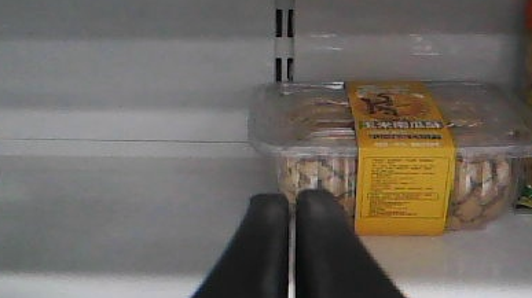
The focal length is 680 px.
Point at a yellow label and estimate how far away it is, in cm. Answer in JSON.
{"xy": [403, 135], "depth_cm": 52.5}
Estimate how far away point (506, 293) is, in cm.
49.2
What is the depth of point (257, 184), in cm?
64.7
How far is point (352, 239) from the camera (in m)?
0.10
